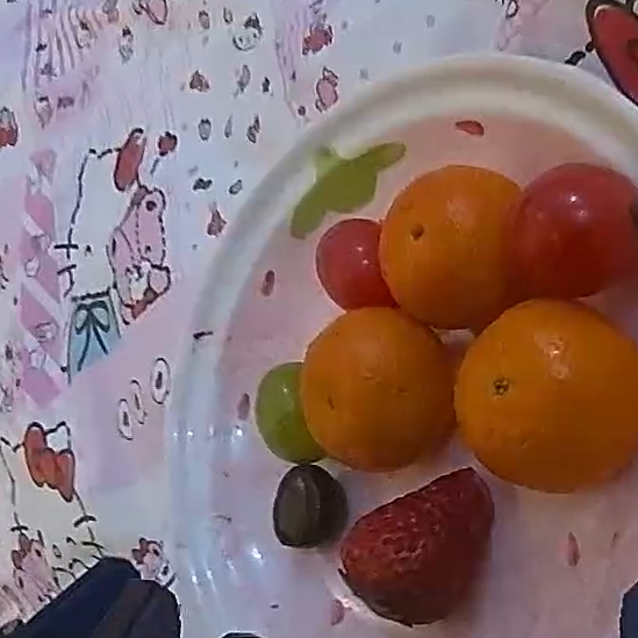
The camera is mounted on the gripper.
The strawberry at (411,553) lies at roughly 6.9 in from the camera.
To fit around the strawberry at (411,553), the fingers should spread 1.6 in.
